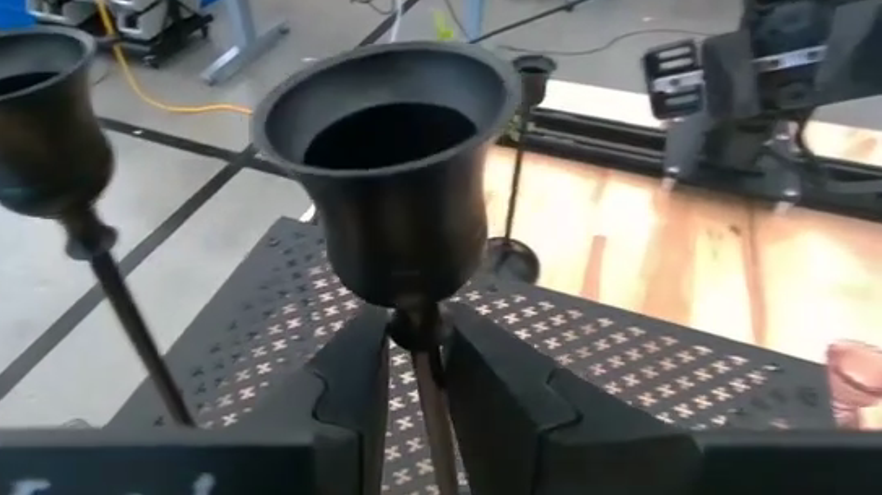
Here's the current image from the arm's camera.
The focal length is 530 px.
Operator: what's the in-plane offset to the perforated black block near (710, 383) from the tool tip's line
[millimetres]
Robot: 157 to the right / 100 down
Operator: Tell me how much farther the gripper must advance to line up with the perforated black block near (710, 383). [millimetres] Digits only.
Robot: 120
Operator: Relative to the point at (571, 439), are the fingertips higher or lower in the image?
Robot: higher
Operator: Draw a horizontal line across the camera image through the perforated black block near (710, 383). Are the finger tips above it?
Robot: yes
